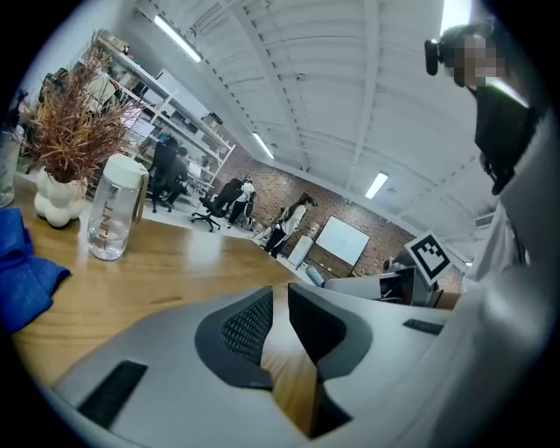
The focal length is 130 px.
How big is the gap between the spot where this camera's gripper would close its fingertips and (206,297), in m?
0.199

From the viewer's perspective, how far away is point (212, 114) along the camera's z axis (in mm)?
2223

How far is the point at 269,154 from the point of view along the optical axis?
152.51 inches

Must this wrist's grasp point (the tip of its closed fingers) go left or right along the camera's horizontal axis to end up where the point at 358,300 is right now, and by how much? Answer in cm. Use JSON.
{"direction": "right", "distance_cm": 4.0}

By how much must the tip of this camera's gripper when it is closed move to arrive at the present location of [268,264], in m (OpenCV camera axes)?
(-0.066, 0.127, 0.446)

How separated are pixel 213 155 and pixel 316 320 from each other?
12.292ft

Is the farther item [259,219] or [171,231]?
[259,219]

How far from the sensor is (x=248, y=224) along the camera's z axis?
3748 millimetres

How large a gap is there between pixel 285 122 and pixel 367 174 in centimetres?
223.3

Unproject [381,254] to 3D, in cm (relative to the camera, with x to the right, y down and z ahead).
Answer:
(272.7, 85.8, 309.4)

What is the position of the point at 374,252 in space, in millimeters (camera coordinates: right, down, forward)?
(2546, 806, 3144)

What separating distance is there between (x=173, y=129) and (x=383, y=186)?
486.2 cm

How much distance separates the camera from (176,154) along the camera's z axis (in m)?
1.451

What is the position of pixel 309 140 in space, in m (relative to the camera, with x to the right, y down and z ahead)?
(0.642, -1.928, 2.762)

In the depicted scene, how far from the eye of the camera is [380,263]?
3.048 m

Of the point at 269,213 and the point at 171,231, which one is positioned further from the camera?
the point at 269,213

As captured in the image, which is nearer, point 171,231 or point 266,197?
point 171,231

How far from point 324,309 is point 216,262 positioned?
350 mm

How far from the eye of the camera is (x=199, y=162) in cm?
286.0

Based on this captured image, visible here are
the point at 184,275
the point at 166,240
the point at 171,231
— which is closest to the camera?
the point at 184,275

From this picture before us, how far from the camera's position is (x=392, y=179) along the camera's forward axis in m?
2.287

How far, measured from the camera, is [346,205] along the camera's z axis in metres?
3.573

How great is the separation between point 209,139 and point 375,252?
5317mm

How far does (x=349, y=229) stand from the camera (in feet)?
11.167

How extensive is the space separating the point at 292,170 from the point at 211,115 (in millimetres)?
2762

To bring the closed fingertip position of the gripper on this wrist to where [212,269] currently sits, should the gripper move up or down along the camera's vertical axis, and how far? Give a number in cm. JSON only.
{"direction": "down", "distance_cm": 6.3}

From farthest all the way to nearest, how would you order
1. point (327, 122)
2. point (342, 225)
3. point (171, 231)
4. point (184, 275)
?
point (342, 225) > point (327, 122) > point (171, 231) > point (184, 275)
